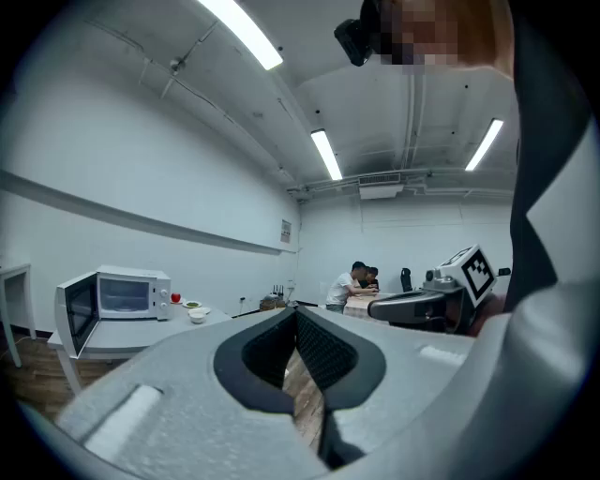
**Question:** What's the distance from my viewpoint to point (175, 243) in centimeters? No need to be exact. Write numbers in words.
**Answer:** one hundred fifty-three centimetres

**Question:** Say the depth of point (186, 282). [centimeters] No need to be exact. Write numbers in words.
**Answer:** one hundred sixty-one centimetres

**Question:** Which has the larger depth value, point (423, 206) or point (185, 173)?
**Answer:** point (423, 206)

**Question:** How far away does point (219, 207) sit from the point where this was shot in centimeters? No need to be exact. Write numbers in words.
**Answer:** two hundred centimetres

